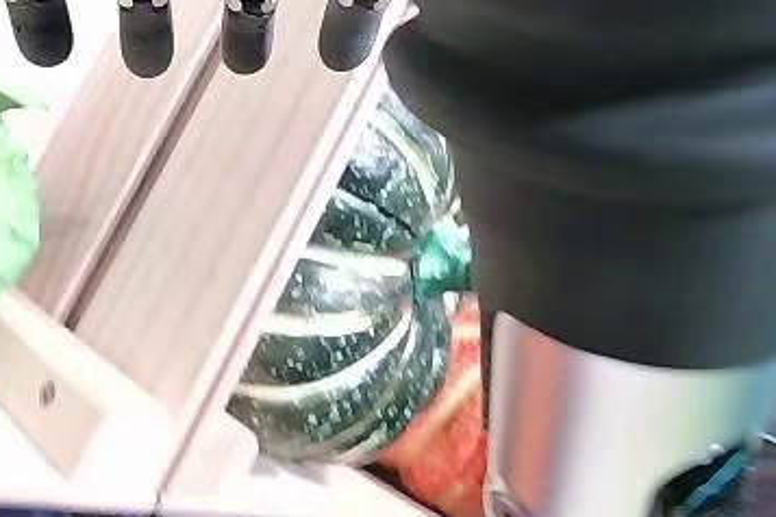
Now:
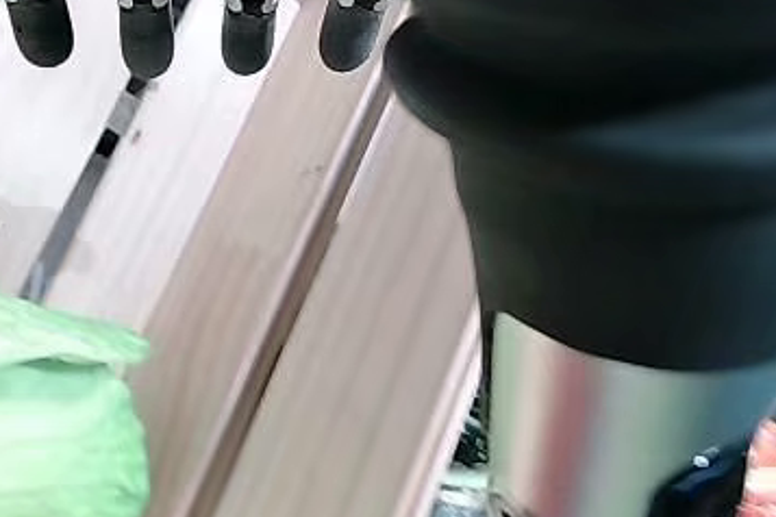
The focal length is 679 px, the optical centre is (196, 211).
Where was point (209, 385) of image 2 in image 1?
[110, 171]
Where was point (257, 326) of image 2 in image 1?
[158, 115]
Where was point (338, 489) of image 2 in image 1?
[217, 242]
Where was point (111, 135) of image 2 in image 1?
out of view
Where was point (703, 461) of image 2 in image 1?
on the gripper
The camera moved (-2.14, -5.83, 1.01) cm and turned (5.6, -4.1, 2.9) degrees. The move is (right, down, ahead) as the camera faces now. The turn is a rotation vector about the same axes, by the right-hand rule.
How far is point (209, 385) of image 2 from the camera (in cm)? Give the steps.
Match in image 1: (110, 171)
Lens distortion: small
Without the rotation = (110, 171) rotated by (-5.6, 4.1, -2.9) degrees = (159, 241)
Disparity in y = 241 - 385 = -144 px
Pixels from centre = 241 - 211 = 30 px
Depth = (focal length * move down - pixels from centre * move ahead) / disparity = (679 * (-5.83) - 30 * 1.01) / (-144) = (-3958.57 - 30.3) / (-144) = -3988.87 / (-144) = 27.7 cm
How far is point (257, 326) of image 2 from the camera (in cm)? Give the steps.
Match in image 1: (158, 115)
Lens distortion: small
Without the rotation = (158, 115) rotated by (-5.6, 4.1, -2.9) degrees = (204, 183)
Disparity in y = 183 - 326 = -143 px
Pixels from centre = 183 - 211 = -28 px
Depth = (focal length * move down - pixels from centre * move ahead) / disparity = (679 * (-5.83) - (-28) * 1.01) / (-143) = (-3958.57 - (-28.28)) / (-143) = -3930.29 / (-143) = 27.5 cm
